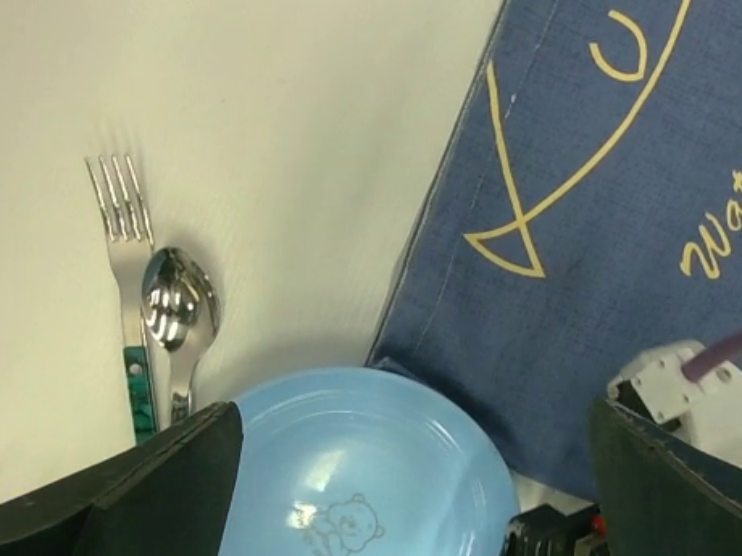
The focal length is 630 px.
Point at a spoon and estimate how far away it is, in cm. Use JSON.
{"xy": [179, 298], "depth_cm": 32.5}
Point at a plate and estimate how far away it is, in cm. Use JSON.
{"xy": [373, 505], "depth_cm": 36.5}
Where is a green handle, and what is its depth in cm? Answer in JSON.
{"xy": [136, 360], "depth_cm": 34.4}
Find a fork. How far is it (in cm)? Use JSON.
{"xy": [118, 194], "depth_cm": 33.5}
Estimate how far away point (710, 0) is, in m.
0.328
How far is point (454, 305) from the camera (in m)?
0.346
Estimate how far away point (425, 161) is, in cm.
33.8
